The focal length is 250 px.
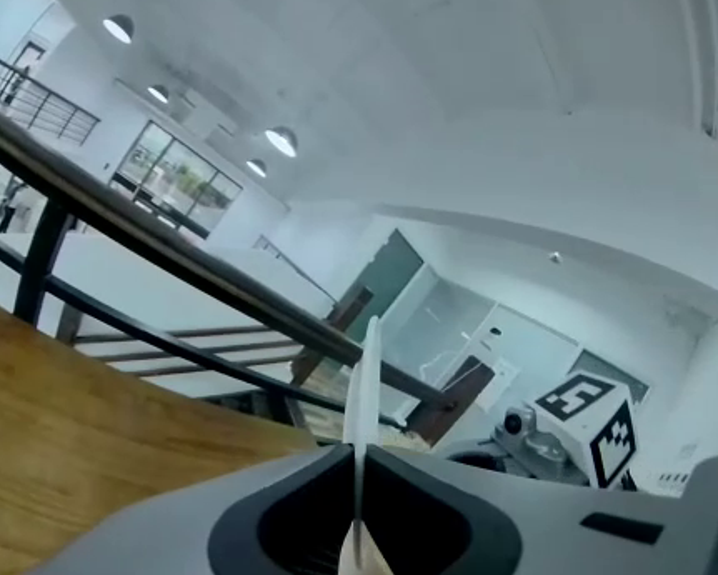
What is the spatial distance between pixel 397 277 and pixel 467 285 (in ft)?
3.638

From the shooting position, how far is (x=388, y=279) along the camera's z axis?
3.938 metres

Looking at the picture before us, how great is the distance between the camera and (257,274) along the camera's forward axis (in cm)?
194.1

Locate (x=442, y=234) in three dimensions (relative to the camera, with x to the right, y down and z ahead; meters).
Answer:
(1.397, -0.916, 4.165)

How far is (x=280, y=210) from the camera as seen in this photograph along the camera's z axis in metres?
6.278

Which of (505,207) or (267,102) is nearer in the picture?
(505,207)

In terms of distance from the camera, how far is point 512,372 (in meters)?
2.737

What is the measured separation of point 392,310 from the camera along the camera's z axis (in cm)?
410.9

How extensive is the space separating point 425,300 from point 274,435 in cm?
395.0

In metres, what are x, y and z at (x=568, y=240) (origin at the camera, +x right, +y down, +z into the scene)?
(1.242, -0.309, 1.265)

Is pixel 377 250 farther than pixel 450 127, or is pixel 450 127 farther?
pixel 377 250

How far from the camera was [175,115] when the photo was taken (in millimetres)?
4484

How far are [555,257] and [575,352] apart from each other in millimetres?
1133

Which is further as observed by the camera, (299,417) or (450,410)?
(299,417)

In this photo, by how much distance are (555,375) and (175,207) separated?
26.349ft

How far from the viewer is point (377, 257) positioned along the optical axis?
373.2cm

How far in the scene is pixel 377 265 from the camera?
12.357ft
